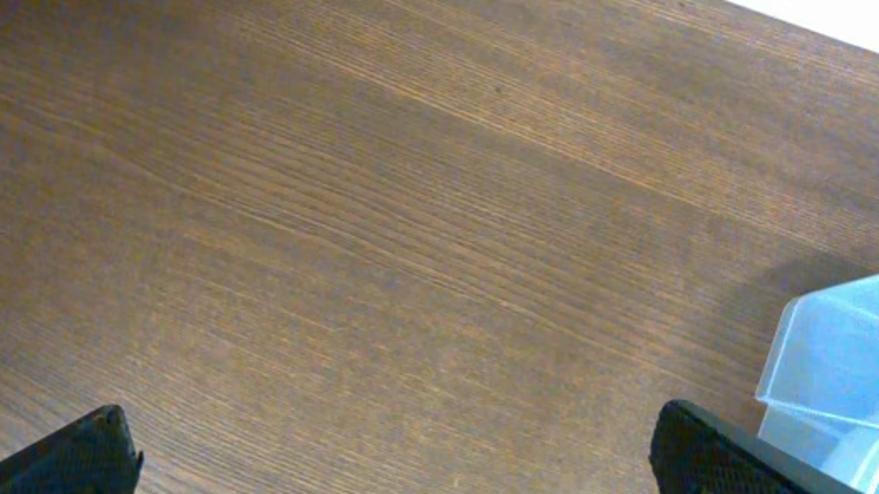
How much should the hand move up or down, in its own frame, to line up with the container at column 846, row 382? 135 mm down
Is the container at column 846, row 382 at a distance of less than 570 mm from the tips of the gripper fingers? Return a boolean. true
